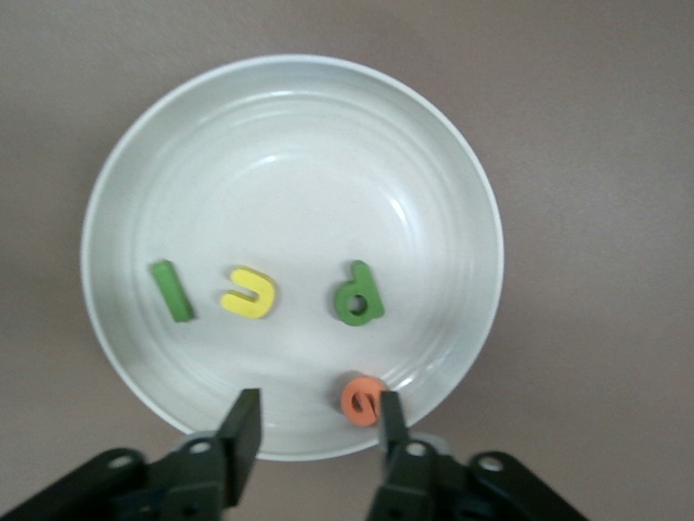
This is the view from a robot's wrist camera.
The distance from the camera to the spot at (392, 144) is 20 cm.
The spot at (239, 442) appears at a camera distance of 13 cm.
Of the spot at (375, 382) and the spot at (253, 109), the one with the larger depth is the spot at (375, 382).
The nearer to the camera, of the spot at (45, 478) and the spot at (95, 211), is the spot at (95, 211).
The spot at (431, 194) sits 21 cm from the camera.
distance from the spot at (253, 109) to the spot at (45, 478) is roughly 23 cm
